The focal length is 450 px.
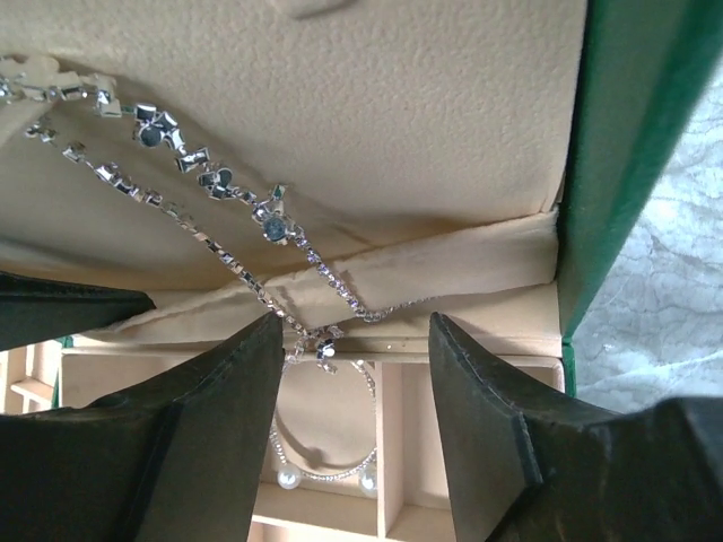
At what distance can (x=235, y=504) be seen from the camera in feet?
0.330

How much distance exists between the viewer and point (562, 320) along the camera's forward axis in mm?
134

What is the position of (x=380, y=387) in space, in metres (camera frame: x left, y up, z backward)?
(-0.004, -0.050, -0.185)

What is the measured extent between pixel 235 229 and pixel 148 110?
0.043m

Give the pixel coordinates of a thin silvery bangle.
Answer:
[292,479]

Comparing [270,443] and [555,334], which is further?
[270,443]

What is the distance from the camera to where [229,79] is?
66mm

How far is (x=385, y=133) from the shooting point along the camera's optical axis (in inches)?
3.00

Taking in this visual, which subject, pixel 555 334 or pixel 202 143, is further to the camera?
pixel 555 334

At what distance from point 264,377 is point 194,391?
4.5 cm

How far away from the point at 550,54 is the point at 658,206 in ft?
0.515

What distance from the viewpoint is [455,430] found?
0.338 feet

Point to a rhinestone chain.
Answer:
[215, 182]

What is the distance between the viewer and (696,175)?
0.179m

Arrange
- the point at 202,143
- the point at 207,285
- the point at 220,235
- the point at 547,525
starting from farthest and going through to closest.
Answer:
the point at 207,285 → the point at 220,235 → the point at 202,143 → the point at 547,525

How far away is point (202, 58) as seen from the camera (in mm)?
63

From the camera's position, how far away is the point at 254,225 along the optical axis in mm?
111

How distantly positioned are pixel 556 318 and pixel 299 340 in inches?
3.19

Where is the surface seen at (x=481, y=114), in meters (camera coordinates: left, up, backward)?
(-0.018, 0.024, -0.070)
